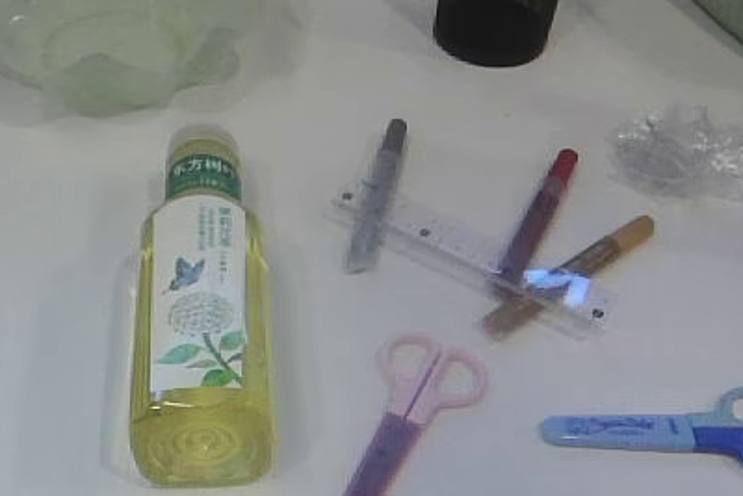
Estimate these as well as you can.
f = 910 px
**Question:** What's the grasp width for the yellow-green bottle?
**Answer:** 5.9 centimeters

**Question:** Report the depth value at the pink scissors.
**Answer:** 44.3 centimeters

